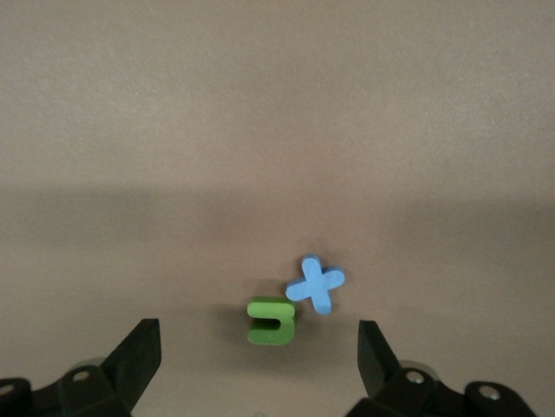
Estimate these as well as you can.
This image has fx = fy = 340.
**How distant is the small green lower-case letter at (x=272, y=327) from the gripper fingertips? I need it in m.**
0.010 meters.

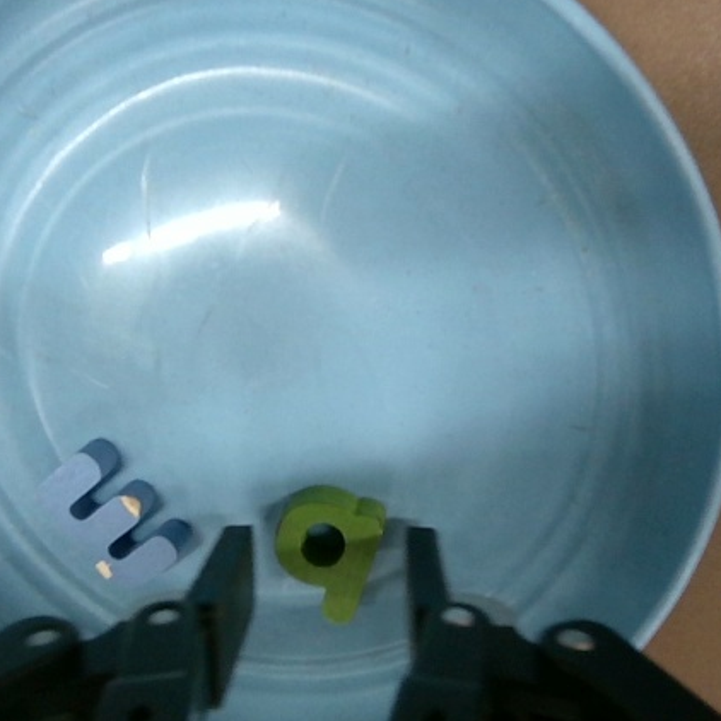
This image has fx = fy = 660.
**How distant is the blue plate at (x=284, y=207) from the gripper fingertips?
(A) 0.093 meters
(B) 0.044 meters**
(A)

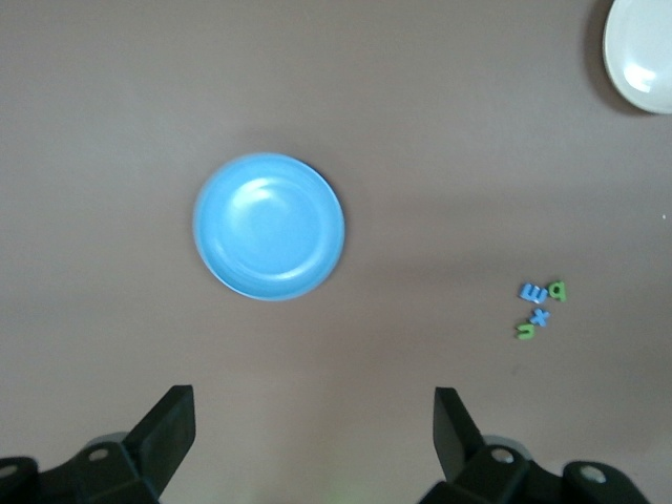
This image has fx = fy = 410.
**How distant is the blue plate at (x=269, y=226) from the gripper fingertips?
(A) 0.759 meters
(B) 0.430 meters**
(B)

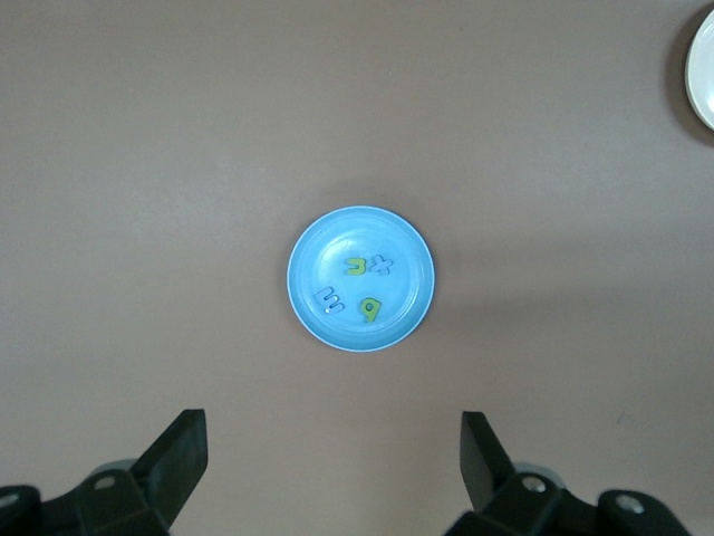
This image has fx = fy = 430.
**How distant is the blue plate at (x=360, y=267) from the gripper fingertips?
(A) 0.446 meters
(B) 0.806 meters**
(A)

